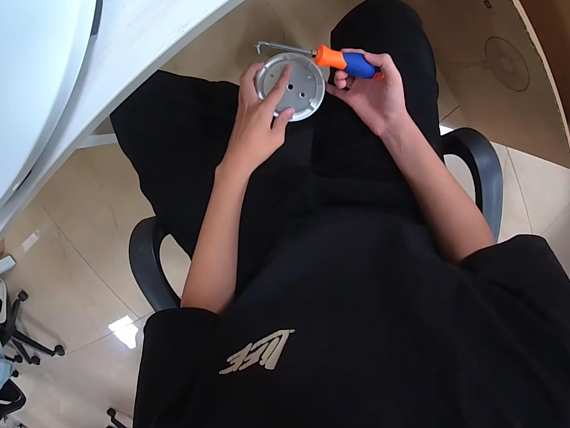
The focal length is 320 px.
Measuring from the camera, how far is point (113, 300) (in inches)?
46.52

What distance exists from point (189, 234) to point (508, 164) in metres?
1.081

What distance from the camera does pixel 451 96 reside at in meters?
0.858

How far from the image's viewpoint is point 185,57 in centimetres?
81.5

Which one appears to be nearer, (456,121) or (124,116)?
(124,116)

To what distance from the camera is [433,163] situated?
0.413m

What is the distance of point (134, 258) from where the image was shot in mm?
469

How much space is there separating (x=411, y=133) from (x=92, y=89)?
395mm

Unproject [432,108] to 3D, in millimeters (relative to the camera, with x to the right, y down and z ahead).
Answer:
(256, -168, 482)

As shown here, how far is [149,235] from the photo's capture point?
1.557ft

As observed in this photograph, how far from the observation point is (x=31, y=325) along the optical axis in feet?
4.069

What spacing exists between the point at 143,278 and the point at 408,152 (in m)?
0.443

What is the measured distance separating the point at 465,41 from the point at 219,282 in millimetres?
757

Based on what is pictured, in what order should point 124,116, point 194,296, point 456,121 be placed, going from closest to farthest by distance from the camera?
point 194,296, point 124,116, point 456,121

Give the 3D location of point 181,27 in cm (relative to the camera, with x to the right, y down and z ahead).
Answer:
(-6.9, -12.2, 17.8)

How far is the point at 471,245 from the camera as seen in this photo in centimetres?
38.2

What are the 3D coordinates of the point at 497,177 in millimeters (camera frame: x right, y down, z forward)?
(341, -41, 428)

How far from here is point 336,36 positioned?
51.2cm

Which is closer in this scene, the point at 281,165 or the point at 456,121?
the point at 281,165

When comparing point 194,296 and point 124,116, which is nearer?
point 194,296

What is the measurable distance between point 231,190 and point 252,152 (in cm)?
6.0

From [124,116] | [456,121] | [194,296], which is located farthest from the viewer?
[456,121]

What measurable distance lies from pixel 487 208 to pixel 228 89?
50.5 centimetres
